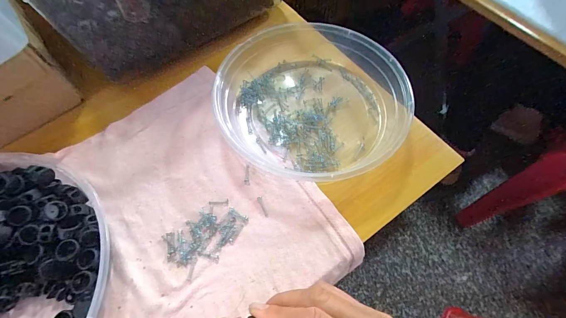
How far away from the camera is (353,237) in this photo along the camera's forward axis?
26.1 cm

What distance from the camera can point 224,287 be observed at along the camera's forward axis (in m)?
0.245

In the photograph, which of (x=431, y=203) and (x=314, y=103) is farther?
(x=431, y=203)

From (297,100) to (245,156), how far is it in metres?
0.095

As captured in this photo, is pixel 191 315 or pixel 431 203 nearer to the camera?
pixel 191 315

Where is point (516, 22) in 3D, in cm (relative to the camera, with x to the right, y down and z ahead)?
(38.4, -22.5, 46.3)

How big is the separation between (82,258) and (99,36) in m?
0.208

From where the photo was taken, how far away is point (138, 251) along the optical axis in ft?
0.848

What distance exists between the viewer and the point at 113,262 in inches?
9.97

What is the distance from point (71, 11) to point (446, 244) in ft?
3.018

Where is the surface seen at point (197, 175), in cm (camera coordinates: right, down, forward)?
(-8.9, 1.7, 29.2)

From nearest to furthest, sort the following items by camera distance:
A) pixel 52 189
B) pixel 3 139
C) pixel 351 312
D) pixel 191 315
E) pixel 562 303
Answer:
pixel 351 312 → pixel 191 315 → pixel 52 189 → pixel 3 139 → pixel 562 303

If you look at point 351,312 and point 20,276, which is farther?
point 20,276

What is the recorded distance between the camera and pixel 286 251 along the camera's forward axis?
0.259 m

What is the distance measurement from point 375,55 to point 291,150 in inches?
5.89

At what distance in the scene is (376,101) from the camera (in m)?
0.333

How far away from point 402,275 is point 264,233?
64.1 centimetres

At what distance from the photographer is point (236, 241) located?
262 mm

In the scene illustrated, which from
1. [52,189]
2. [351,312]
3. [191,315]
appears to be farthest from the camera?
[52,189]

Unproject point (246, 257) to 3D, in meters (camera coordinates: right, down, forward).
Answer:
(-0.033, 0.090, 0.256)

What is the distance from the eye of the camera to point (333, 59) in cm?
36.4

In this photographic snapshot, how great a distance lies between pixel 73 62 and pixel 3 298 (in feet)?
0.873

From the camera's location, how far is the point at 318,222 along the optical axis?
0.269 meters
